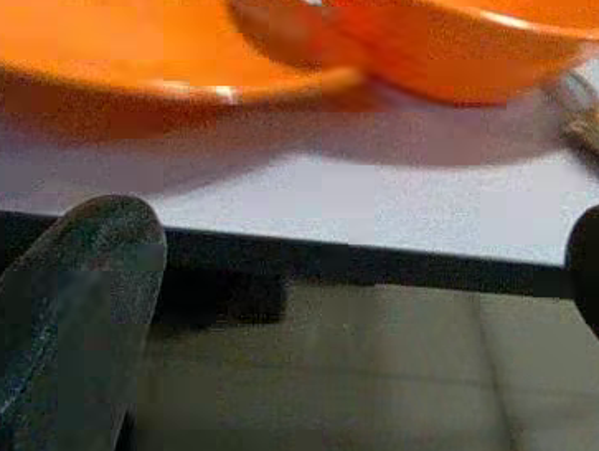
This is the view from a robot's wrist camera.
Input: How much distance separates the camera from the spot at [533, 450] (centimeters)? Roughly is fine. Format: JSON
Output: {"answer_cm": 86}
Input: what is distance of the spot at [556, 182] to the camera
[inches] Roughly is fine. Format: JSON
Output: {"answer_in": 10}
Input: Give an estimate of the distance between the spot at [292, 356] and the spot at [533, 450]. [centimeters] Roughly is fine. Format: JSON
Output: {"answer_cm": 34}
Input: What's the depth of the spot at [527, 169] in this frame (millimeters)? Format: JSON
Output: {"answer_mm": 255}
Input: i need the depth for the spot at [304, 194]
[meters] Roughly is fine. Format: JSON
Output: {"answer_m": 0.23}
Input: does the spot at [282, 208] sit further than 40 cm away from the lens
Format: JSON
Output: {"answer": false}
